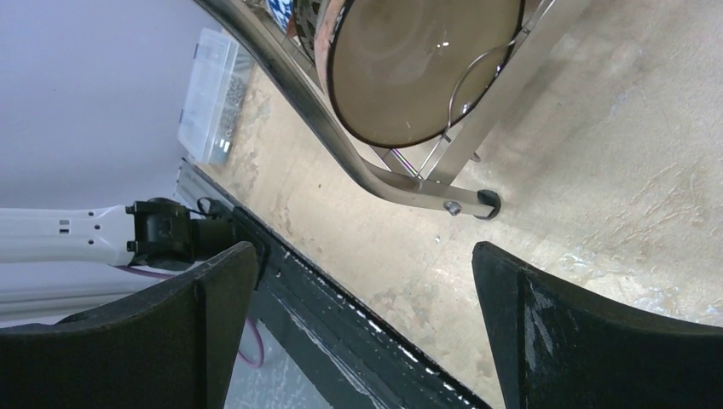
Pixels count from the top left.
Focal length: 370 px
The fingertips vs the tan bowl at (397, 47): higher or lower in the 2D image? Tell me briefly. In the 2D image, the fingertips appear lower than the tan bowl at (397, 47).
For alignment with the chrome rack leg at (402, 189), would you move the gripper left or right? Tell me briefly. Should be right.
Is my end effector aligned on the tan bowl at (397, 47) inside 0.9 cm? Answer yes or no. No.
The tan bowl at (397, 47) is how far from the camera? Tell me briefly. Roughly 23.7 cm from the viewpoint.
